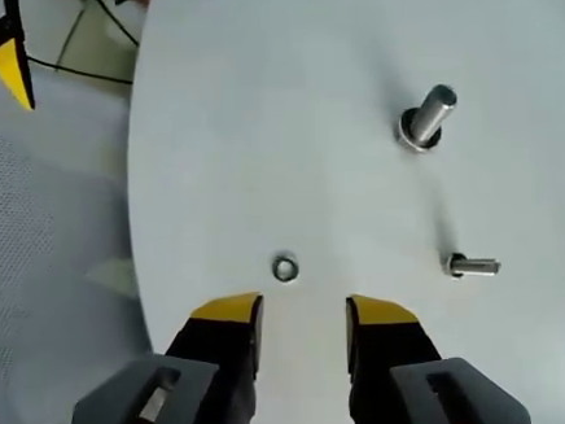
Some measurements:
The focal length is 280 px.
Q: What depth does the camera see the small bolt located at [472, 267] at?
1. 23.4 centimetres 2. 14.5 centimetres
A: 2
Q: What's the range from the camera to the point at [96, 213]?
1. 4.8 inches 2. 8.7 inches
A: 2
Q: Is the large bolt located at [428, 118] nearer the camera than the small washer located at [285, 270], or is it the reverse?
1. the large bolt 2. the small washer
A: 1
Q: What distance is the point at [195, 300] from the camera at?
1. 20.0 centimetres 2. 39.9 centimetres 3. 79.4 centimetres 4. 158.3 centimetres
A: 1
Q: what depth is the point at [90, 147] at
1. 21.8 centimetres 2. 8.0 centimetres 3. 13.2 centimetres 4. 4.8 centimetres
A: 1
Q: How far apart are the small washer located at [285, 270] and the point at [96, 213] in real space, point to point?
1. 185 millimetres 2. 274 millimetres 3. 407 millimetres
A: 1
